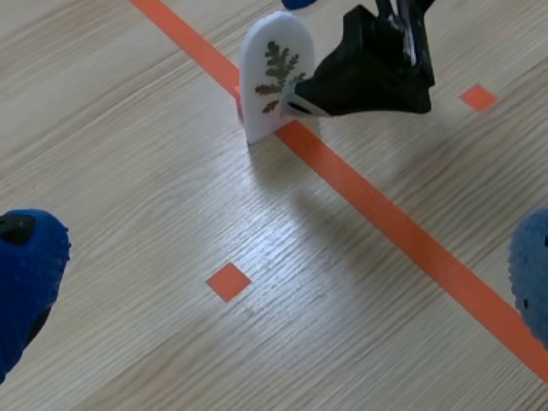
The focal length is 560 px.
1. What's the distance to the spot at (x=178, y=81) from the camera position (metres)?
approx. 0.432 meters
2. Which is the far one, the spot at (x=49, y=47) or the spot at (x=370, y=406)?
the spot at (x=49, y=47)
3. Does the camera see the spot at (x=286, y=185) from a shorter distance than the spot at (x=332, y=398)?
no
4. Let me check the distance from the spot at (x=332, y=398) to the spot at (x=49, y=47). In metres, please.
approx. 0.367 meters
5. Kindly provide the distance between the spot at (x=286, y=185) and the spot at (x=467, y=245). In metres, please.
approx. 0.118 meters
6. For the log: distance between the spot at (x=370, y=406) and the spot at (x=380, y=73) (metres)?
approx. 0.169 meters
